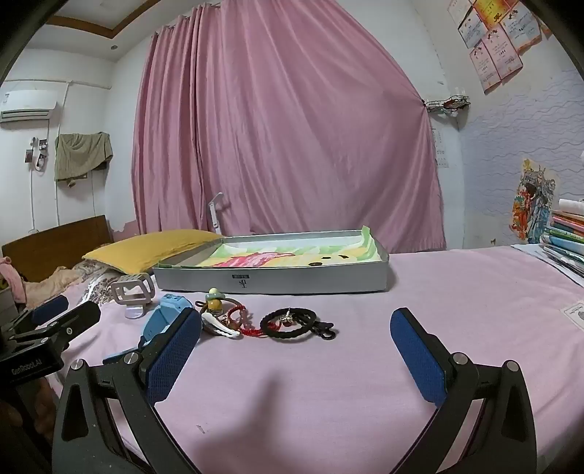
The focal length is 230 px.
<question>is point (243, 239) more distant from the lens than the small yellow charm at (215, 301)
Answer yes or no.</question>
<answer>yes</answer>
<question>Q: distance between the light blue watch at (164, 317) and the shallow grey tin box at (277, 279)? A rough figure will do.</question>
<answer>about 141 mm</answer>
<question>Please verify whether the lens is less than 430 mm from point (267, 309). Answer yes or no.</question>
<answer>yes</answer>
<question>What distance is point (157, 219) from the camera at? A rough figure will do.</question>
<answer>about 1769 mm</answer>
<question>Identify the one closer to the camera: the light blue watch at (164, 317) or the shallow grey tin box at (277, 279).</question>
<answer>the light blue watch</answer>
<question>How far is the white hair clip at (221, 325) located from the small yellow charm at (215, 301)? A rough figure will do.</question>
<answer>about 44 mm</answer>
